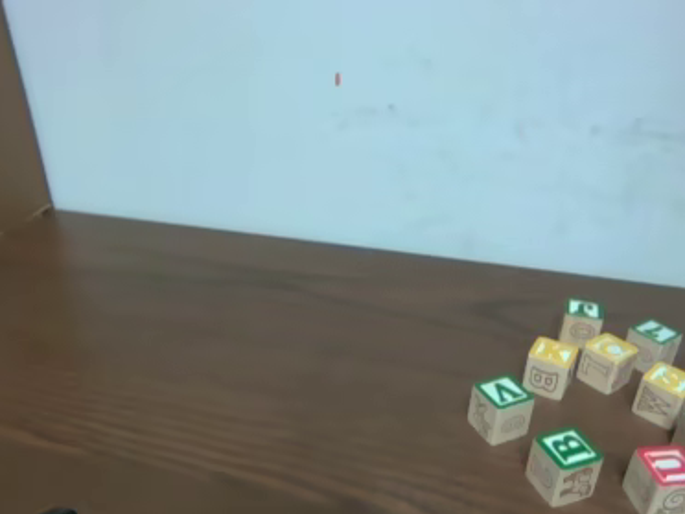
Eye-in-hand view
Prompt: Would pulling the block located at 566,459 to the left bring it closer to the centre of the photo?
Response: yes

Prompt: If the block located at 566,459 slid sideways at a constant speed, which way, right or left, would get it out of the photo sooner?
Response: right

